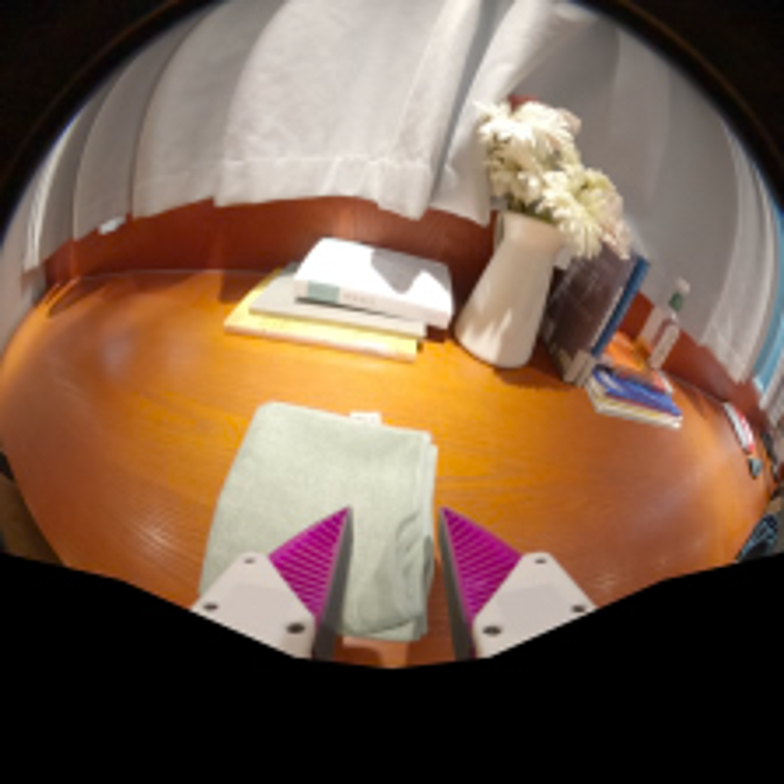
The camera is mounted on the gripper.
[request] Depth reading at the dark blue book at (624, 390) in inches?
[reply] 16.4 in
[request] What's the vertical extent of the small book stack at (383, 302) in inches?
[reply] 3.2 in
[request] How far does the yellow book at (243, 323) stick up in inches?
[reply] 0.7 in
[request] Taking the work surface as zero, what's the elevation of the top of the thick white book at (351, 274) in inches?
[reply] 3.3 in
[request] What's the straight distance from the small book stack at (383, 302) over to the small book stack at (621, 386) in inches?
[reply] 16.7 in
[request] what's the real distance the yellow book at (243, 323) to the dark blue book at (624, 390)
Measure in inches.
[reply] 24.3 in
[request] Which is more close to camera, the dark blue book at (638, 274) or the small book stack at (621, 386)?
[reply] the dark blue book
